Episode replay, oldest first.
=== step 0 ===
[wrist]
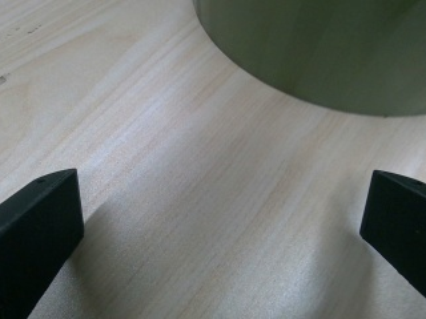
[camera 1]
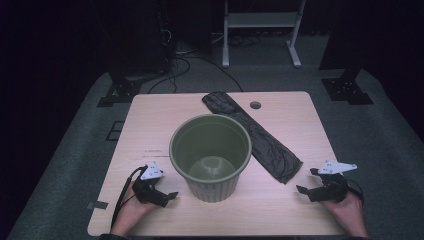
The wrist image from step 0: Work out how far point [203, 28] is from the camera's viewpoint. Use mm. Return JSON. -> {"value_mm": 146}
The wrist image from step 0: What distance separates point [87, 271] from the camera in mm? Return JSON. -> {"value_mm": 91}
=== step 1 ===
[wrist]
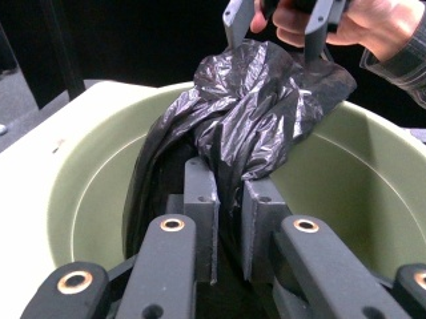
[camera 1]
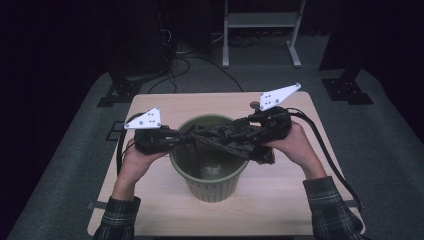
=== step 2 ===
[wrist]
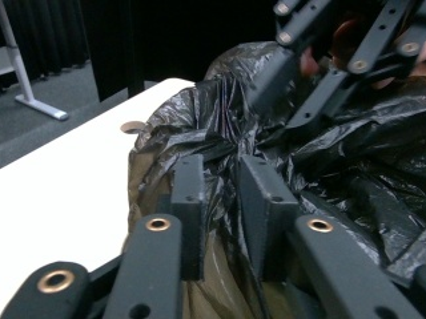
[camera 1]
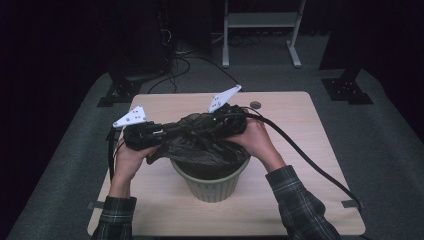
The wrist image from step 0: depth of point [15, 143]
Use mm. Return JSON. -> {"value_mm": 109}
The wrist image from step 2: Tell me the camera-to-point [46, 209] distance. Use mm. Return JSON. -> {"value_mm": 356}
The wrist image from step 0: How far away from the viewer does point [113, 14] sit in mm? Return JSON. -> {"value_mm": 147}
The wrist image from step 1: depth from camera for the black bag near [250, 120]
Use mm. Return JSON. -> {"value_mm": 105}
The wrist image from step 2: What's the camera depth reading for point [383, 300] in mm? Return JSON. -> {"value_mm": 50}
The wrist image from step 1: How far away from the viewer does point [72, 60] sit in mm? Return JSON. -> {"value_mm": 1512}
